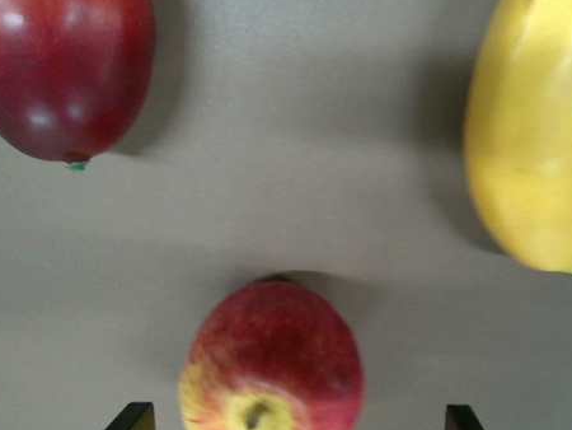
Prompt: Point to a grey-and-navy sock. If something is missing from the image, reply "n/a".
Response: n/a

Prompt: Point to an apple, then give the depth in cm. If something is missing from the image, reply "n/a".
Response: x=272, y=379, 16.6 centimeters

Prompt: Distance of the spot at x=242, y=68 relative to the spot at x=17, y=40 (cm)? Leave out the unit.
Response: 7.7

Prompt: Along the viewing direction, how far away is the spot at x=273, y=158 (cm)? Leave out the unit.
Response: 21.0

